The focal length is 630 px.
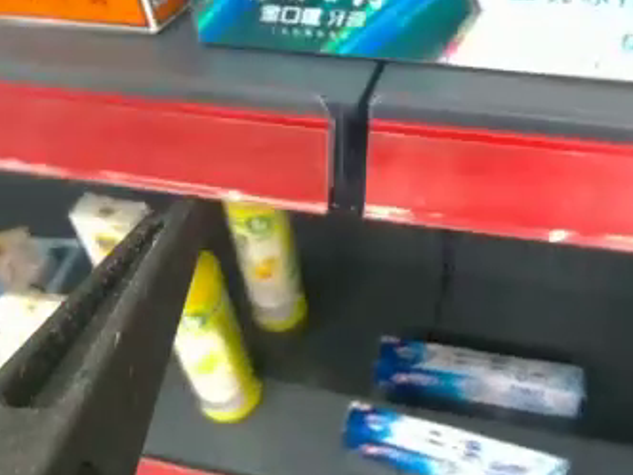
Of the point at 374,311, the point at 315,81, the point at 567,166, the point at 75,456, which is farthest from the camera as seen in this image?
the point at 374,311

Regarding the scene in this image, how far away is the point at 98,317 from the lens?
10.0 cm

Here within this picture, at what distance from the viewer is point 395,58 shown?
274 millimetres

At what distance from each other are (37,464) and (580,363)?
63.2 cm

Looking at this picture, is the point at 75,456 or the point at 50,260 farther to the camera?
the point at 50,260

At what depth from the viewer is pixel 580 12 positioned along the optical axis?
236mm

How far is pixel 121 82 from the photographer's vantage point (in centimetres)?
28.5

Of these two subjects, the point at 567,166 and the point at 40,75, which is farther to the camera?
the point at 40,75

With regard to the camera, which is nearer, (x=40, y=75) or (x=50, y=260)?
(x=40, y=75)

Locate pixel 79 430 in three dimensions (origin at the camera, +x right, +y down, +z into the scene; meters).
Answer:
(-0.030, 0.024, 0.082)

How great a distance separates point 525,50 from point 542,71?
1.2cm

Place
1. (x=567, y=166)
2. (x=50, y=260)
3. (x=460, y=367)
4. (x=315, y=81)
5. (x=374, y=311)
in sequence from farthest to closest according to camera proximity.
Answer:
(x=50, y=260) → (x=374, y=311) → (x=460, y=367) → (x=315, y=81) → (x=567, y=166)

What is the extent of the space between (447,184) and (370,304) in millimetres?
466

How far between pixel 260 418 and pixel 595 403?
33.5 cm

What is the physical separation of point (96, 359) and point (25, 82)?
0.813 ft

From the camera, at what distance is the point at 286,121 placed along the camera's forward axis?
0.263m

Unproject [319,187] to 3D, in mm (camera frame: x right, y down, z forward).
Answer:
(2, -21, 270)

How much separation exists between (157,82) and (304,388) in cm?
42.5

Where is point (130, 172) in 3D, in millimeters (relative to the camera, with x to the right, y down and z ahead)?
(-84, -30, 301)

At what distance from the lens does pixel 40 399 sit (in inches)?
3.44

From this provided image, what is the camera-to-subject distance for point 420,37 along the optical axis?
265mm

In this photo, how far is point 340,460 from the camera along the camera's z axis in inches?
22.95

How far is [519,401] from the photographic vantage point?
0.582 m
